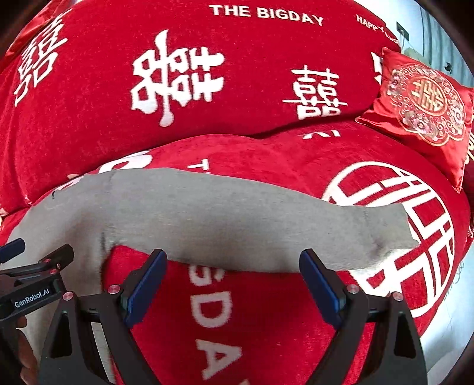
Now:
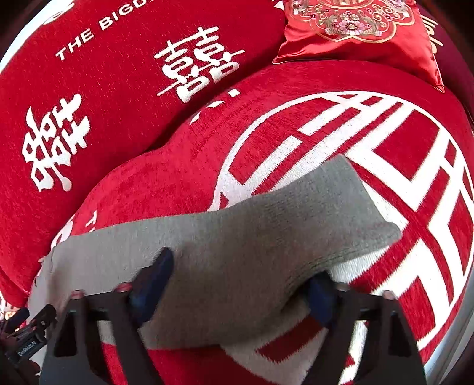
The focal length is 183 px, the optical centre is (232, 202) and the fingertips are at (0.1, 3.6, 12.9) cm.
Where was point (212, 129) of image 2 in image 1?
[322, 152]
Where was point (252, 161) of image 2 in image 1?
[354, 186]
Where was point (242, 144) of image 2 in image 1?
[348, 173]
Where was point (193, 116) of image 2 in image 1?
[300, 132]
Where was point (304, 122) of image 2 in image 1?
[383, 179]
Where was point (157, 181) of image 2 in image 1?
[280, 166]
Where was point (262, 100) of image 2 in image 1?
[358, 151]
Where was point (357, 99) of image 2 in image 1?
[409, 178]
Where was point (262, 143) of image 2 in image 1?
[360, 179]
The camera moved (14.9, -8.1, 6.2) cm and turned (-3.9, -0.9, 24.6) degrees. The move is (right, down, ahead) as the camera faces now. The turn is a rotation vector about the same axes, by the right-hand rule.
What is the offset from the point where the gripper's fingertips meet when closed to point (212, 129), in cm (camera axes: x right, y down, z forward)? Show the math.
In image 1: (322, 152)
Lens distortion: too large to triangulate
Estimated depth ≈ 24.5 cm
Right of the camera ≈ -2.9 cm
Down from the camera ≈ -10.5 cm
From the fingertips = (right, down, depth) − fingertips = (-2.9, -10.5, 24.5) − (0.1, 3.6, 12.9) = (-3.0, -14.1, 11.6) cm
Between the fingers? no
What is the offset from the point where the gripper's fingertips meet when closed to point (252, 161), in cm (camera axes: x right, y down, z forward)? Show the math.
In image 1: (354, 186)
Lens distortion: too large to triangulate
Estimated depth ≈ 17.6 cm
Right of the camera ≈ 2.0 cm
Down from the camera ≈ -4.1 cm
From the fingertips = (right, down, depth) − fingertips = (2.0, -4.1, 17.6) − (0.1, 3.6, 12.9) = (1.9, -7.7, 4.7) cm
Between the fingers? no
